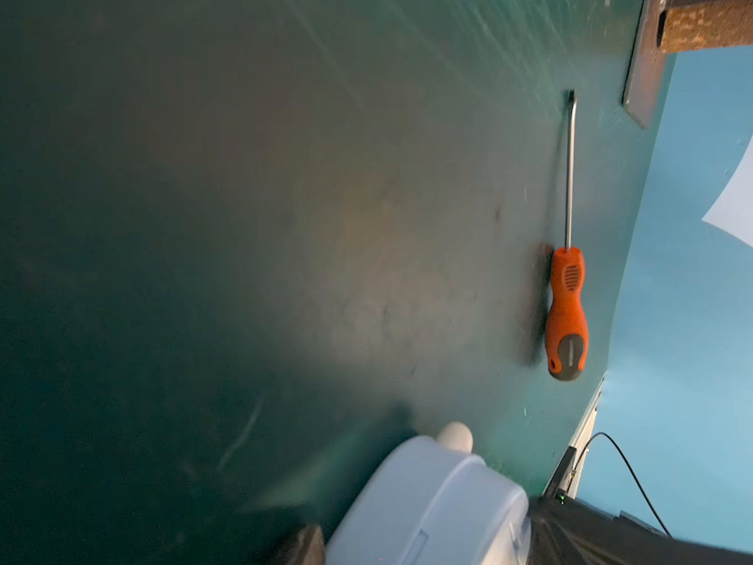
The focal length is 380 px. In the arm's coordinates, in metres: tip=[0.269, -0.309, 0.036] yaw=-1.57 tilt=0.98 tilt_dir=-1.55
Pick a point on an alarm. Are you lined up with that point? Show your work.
Alarm: at (422, 546)
Where the gripper would land if lowered vertically: (430, 526)
Error right in the image ≈ -0.005 m
Error up in the image ≈ 0.000 m
Image right, in the arm's axes = (cos(yaw), sin(yaw)) = (cos(-1.57), sin(-1.57)) = (0.001, -1.000)
Image up, in the arm's axes = (-sin(yaw), cos(yaw)) = (1.000, 0.001)
Move = error right × image right + error up × image up = -0.005 × (0.001, -1.000) + 0.000 × (1.000, 0.001) = (0.000, 0.005) m
Target = tip + move = (0.269, -0.309) + (0.000, 0.005) = (0.269, -0.304) m
Length of the move = √(0.000² + 0.005²) = 0.005 m
Lined up (within 0.02 m)? 0.005 < 0.02, so yes
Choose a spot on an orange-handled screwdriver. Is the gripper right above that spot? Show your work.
Orange-handled screwdriver: at (565, 310)
Where the gripper would land if lowered vertically: (430, 526)
Error right in the image ≈ 0.154 m
Error up in the image ≈ -0.007 m, ignoring height (the point only appears above the landing spot because of the viewpoint)
Image right, in the arm's axes = (cos(yaw), sin(yaw)) = (cos(-1.57), sin(-1.57)) = (0.001, -1.000)
Image up, in the arm's axes = (-sin(yaw), cos(yaw)) = (1.000, 0.001)
Move = error right × image right + error up × image up = 0.154 × (0.001, -1.000) + (-0.007) × (1.000, 0.001) = (-0.007, -0.154) m
Target = tip + move = (0.269, -0.309) + (-0.007, -0.154) = (0.262, -0.463) m
Length of the move = √((-0.007)² + (-0.154)²) = 0.154 m
Lined up (within 0.02 m)? 0.154 ≥ 0.02, so no
